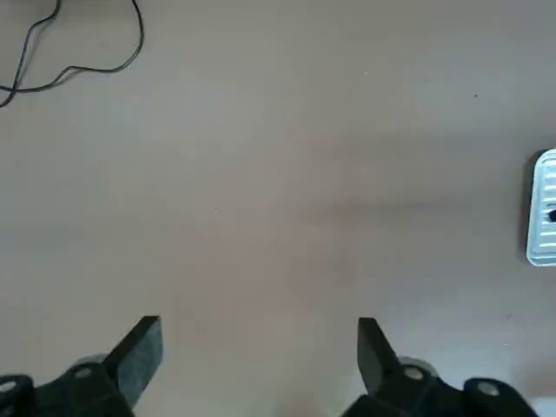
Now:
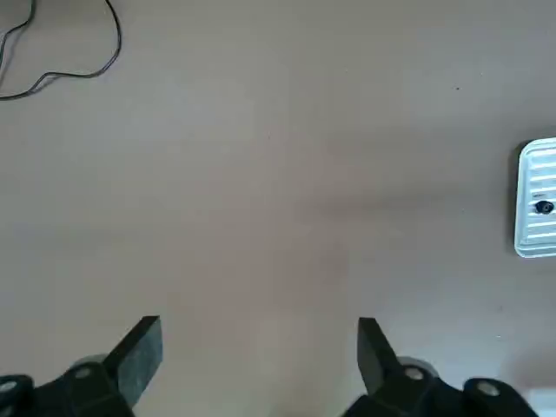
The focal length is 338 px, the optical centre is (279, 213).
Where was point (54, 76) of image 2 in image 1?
[76, 70]
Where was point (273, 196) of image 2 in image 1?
[287, 197]
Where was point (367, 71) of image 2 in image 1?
[385, 76]
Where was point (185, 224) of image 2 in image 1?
[198, 222]
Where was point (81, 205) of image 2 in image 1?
[95, 199]
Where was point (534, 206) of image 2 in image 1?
[547, 215]
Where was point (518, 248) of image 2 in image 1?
[530, 256]
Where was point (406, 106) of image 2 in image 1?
[423, 112]
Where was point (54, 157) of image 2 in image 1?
[71, 151]
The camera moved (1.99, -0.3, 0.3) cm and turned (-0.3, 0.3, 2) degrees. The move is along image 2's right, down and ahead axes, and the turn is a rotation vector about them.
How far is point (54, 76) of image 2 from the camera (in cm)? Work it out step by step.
Same point in image 1: (76, 70)
Lens distortion: small
Corrected for the turn = (76, 70) rotated by (0.3, -0.3, -2) degrees = (68, 75)
Parallax in x = 68 − 54 = 14 px
Pixels from centre = 68 − 279 = -211 px
Depth = (focal length × move right − pixels from centre × move ahead) ÷ parallax = (338 × 1.99 − (-211) × 0.3) ÷ 14 = (672.62 − (-63.3)) ÷ 14 = 735.92 ÷ 14 = 52.6 cm
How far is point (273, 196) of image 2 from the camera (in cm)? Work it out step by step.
Same point in image 1: (287, 197)
Lens distortion: small
Corrected for the turn = (287, 197) rotated by (0.3, -0.3, -2) degrees = (285, 195)
Parallax in x = 285 − 273 = 12 px
Pixels from centre = 285 − 279 = 6 px
Depth = (focal length × move right − pixels from centre × move ahead) ÷ parallax = (338 × 1.99 − 6 × 0.3) ÷ 12 = (672.62 − 1.8) ÷ 12 = 670.82 ÷ 12 = 55.9 cm
